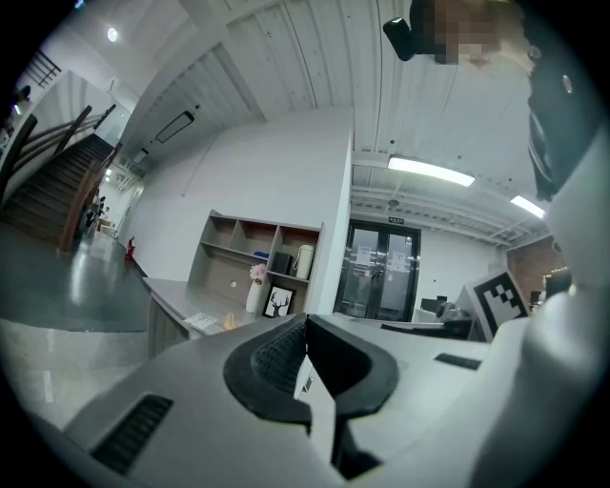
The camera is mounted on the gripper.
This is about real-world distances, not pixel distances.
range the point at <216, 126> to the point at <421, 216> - 4.66 m.
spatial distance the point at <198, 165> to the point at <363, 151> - 2.43 m.
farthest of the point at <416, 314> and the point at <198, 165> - The point at <416, 314>.
